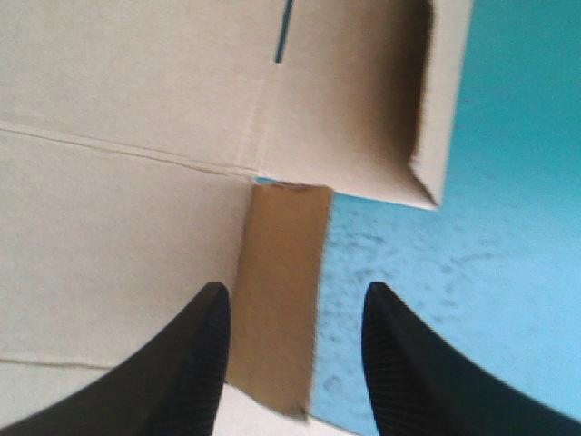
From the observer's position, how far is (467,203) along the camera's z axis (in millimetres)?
255

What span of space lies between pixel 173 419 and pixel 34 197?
15.9 cm

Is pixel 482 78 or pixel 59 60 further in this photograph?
pixel 482 78

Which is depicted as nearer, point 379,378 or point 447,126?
point 379,378

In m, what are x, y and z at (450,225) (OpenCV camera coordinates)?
(0.090, 0.016, 0.251)

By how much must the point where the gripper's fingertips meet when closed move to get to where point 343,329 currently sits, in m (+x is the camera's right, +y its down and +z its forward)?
(0.027, 0.036, 0.110)

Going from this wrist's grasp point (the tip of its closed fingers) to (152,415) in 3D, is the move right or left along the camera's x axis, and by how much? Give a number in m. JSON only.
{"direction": "left", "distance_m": 0.021}

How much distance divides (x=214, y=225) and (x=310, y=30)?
114 millimetres

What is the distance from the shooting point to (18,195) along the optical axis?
0.635ft

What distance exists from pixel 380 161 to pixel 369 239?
43mm

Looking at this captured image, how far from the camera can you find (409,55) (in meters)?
0.254

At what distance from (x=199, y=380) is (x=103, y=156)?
5.67 inches

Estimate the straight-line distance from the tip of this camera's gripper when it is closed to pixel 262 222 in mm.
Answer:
87

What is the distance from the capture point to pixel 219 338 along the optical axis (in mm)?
105

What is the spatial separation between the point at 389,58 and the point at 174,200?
14.0 cm

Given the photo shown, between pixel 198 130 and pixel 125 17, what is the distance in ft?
0.198

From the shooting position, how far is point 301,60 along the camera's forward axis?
23.5 centimetres

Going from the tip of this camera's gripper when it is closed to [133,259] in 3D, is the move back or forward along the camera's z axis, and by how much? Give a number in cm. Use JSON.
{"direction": "forward", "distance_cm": 8.3}

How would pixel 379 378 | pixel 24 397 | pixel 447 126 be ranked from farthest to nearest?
pixel 447 126, pixel 24 397, pixel 379 378

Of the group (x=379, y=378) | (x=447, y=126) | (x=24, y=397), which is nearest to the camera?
(x=379, y=378)

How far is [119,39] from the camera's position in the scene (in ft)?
0.683

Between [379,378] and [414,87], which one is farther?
[414,87]

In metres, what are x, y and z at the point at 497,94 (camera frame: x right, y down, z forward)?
(0.121, -0.060, 0.263)

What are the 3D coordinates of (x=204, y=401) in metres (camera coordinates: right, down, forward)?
(-0.018, 0.042, 0.094)

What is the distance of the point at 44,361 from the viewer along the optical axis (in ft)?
0.635

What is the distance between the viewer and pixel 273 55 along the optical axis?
230mm

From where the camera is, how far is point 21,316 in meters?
0.192
